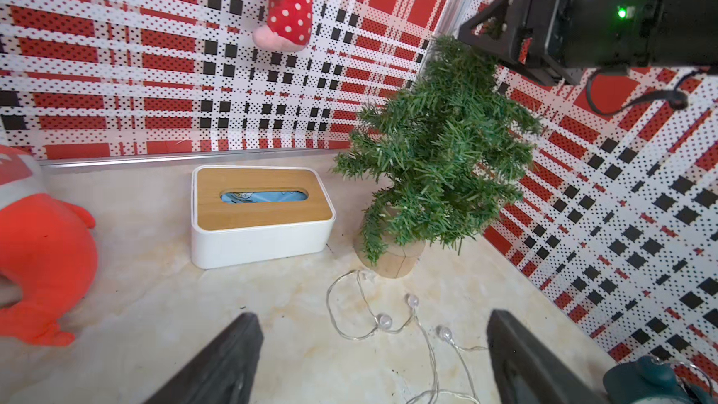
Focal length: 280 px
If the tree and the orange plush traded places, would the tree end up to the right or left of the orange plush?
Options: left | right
left
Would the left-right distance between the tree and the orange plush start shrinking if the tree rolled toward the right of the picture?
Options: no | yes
no
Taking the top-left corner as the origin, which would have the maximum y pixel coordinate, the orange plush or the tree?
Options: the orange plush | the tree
the orange plush
